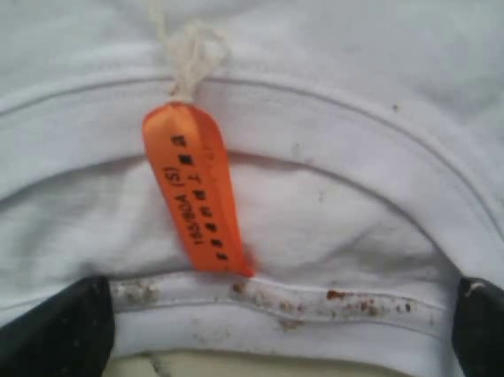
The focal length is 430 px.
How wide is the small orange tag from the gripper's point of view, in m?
0.016 meters
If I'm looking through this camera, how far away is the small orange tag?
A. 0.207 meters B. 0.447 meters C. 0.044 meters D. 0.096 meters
D.
